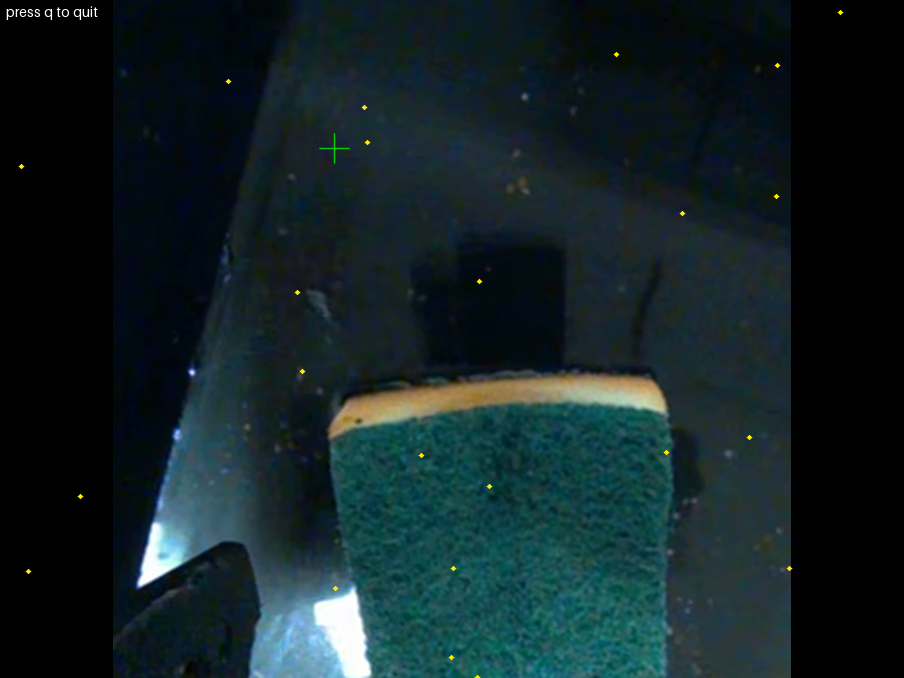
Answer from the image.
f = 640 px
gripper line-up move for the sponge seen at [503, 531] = Left by 0.4 cm, up by 0.7 cm
